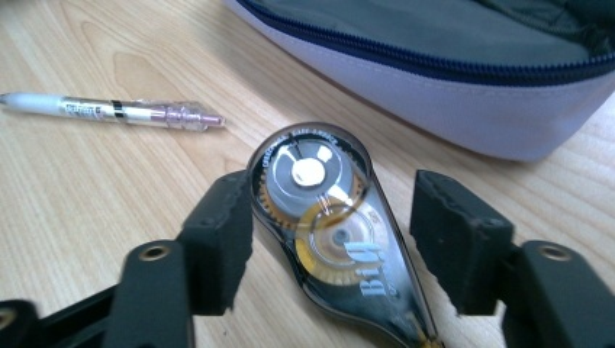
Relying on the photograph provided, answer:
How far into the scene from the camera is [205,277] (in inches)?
2.67

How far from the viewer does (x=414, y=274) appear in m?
0.096

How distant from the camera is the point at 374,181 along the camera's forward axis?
116mm

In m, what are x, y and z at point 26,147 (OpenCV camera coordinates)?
(-0.151, -0.014, 0.169)

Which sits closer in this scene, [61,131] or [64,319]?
[64,319]

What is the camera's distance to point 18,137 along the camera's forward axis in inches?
6.87

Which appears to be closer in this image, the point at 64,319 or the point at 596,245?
the point at 64,319

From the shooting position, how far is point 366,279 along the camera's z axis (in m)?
0.101

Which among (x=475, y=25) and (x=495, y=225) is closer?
(x=495, y=225)

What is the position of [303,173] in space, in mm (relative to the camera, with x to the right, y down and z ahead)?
(-1, 0, 118)

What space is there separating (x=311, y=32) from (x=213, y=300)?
0.099 meters

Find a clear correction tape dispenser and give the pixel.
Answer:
(327,218)

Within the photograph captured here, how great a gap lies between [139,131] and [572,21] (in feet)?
0.704

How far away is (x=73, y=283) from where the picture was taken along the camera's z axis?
4.85 inches

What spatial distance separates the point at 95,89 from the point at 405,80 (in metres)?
0.181

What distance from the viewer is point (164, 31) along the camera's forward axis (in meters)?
0.210

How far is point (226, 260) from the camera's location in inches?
2.74
